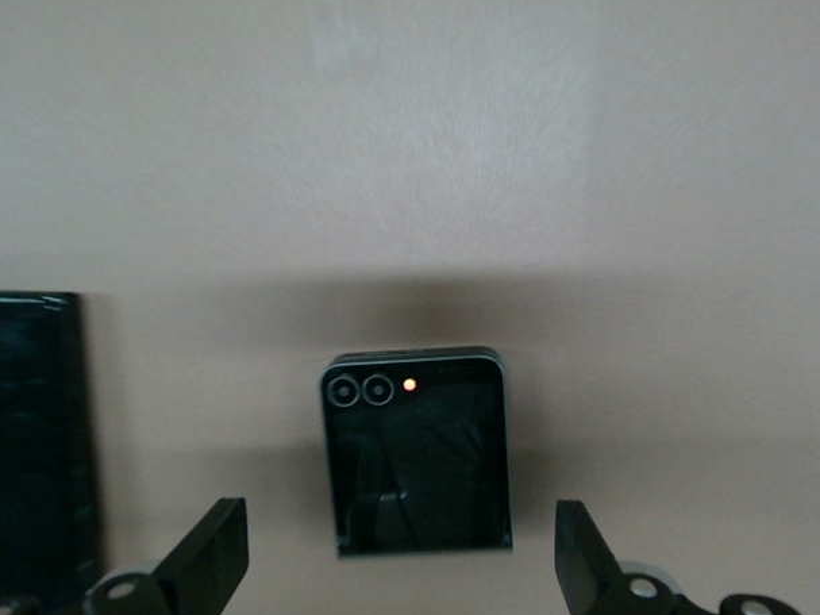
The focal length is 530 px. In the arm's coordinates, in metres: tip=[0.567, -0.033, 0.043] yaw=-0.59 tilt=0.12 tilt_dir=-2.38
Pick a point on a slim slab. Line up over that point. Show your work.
Slim slab: pixel (39, 444)
Spot straight below the gripper: (409, 461)
Gap right in the image ≈ -0.149 m
Gap up in the image ≈ 0.004 m
Image right, in the arm's axes = (cos(yaw), sin(yaw)) = (cos(-0.59), sin(-0.59)) = (0.831, -0.556)
Image up, in the arm's axes = (-sin(yaw), cos(yaw)) = (0.556, 0.831)
Move = gap right · image right + gap up · image up = -0.149 · (0.831, -0.556) + 0.004 · (0.556, 0.831) = (-0.122, 0.086) m
Target = tip + move = (0.567, -0.033) + (-0.122, 0.086) = (0.445, 0.053) m
Length of the move = √((-0.122)² + 0.086²) = 0.149 m
Lined up already (within 0.02 m)? 0.149 ≥ 0.02, so no
